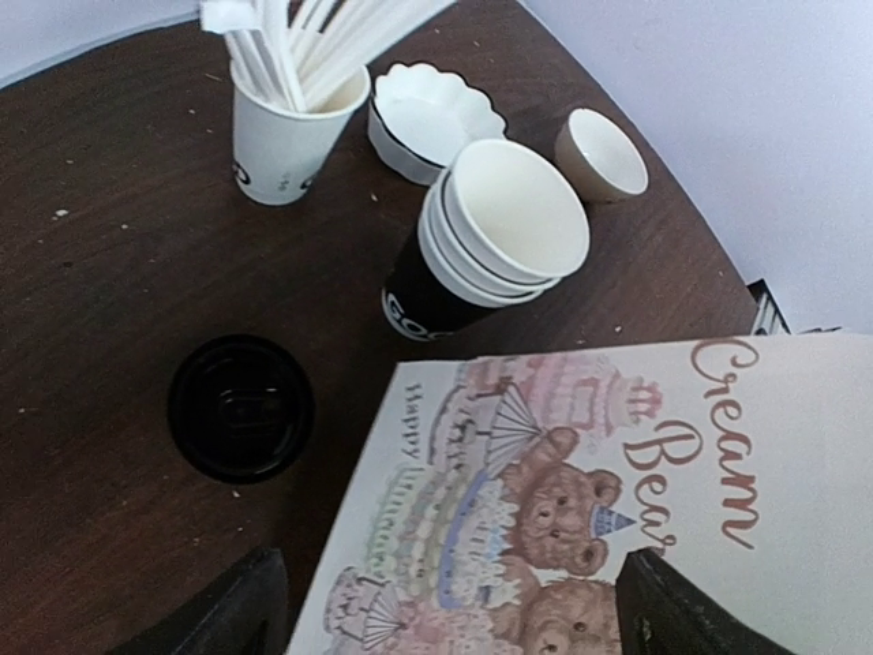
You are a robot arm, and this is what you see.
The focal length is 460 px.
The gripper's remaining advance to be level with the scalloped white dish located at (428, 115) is 40.9 cm.
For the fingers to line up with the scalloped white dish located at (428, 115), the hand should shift 2.5 cm to the left.
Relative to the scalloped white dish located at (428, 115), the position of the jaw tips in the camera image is lower.
